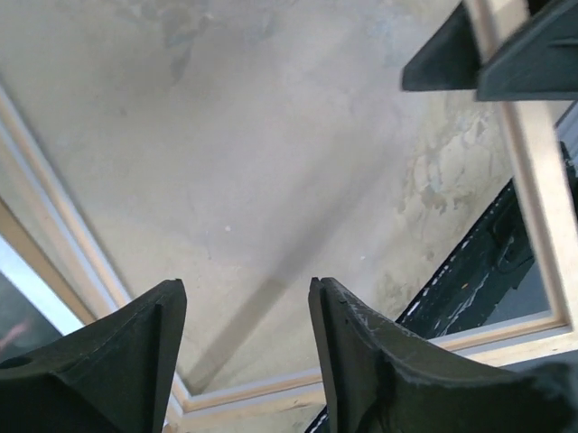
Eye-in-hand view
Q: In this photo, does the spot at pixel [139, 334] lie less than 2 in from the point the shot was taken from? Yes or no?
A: no
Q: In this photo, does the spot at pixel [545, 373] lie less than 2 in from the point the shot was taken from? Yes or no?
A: yes
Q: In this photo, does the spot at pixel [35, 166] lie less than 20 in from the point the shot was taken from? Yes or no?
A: yes
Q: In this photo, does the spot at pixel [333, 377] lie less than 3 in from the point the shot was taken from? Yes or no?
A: no
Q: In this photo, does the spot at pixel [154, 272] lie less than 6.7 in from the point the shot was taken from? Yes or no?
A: no
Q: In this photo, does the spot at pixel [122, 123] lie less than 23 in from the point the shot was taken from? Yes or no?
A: yes
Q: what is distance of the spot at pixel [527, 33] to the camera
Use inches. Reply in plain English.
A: The spot at pixel [527, 33] is at a depth of 6.5 in.
